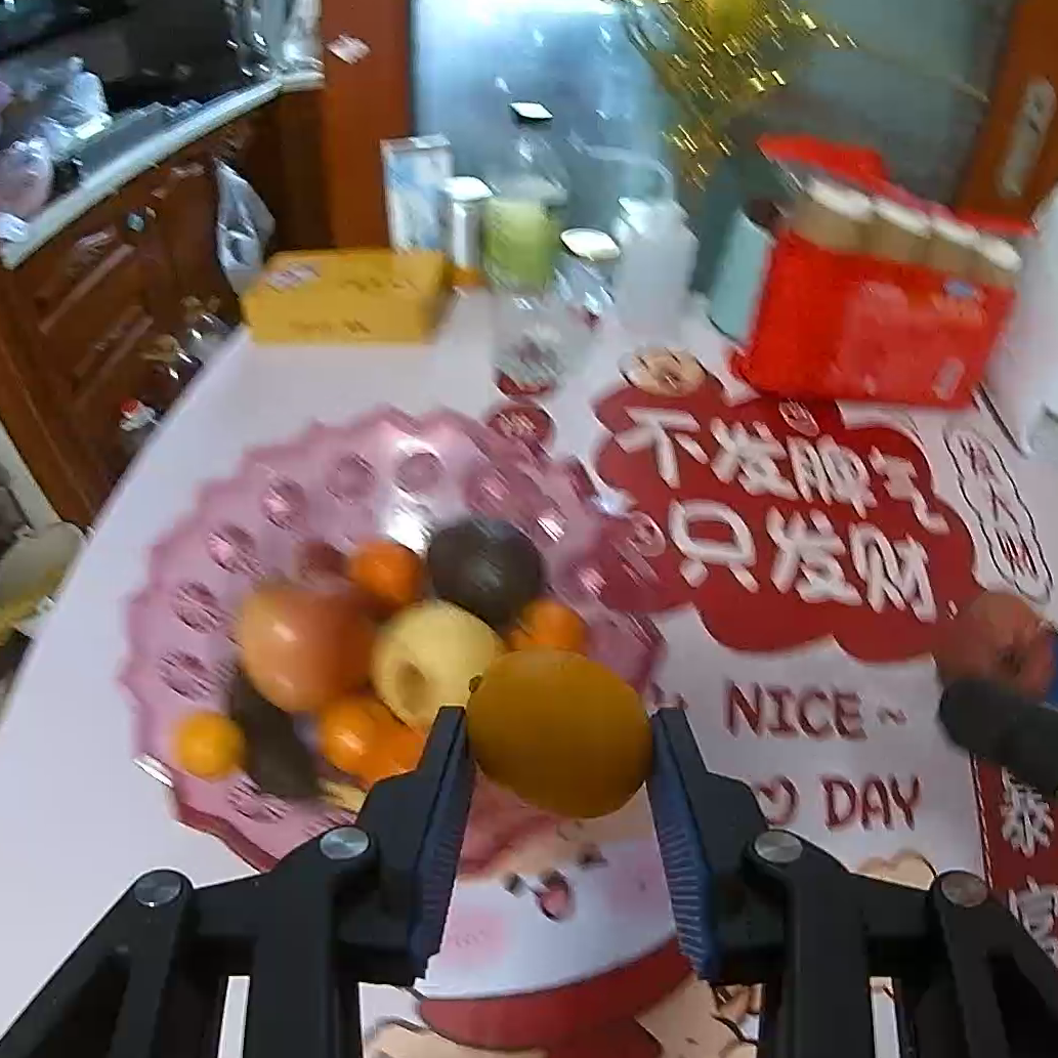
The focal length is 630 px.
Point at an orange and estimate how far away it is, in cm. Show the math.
Pixel: (560, 732)
Endpoints: (524, 800), (598, 662)
Span in the image = sqrt((598 - 524)^2 + (800 - 662)^2) = 157 px
True span: about 2.8 cm
Depth = focal length * true span / span in the image = 630 * 2.8 / 157 = 11.2 cm
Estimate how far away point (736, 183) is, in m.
0.545
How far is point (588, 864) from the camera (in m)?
0.291
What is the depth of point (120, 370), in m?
1.154
